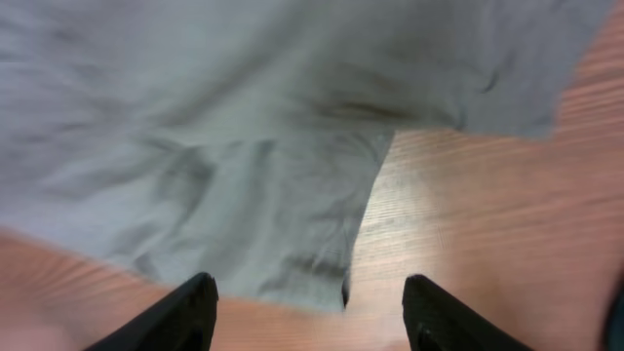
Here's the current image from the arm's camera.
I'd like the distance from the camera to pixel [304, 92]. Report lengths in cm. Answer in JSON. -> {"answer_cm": 22.2}
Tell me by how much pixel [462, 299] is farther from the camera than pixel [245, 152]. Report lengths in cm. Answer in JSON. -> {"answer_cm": 3.9}
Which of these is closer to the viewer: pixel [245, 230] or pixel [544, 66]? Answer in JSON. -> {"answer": "pixel [544, 66]"}
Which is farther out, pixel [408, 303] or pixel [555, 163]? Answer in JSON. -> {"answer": "pixel [555, 163]"}
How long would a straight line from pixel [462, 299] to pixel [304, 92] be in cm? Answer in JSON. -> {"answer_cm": 23.9}
